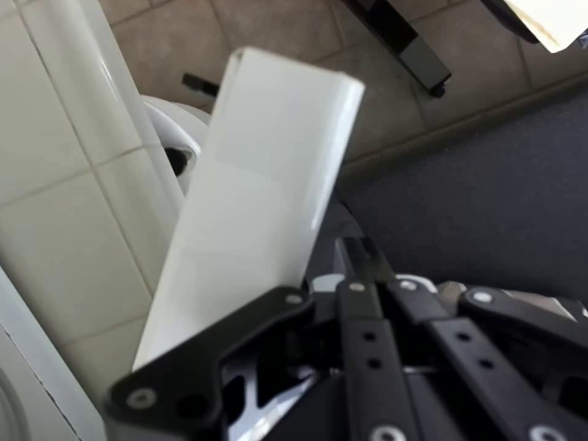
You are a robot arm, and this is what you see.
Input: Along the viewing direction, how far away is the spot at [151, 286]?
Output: 447 mm
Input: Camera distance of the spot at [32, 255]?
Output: 440 mm
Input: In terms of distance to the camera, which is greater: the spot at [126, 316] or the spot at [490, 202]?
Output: The spot at [490, 202]
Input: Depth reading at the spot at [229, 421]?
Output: 97 mm
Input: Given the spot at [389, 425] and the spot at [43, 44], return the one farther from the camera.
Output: The spot at [43, 44]
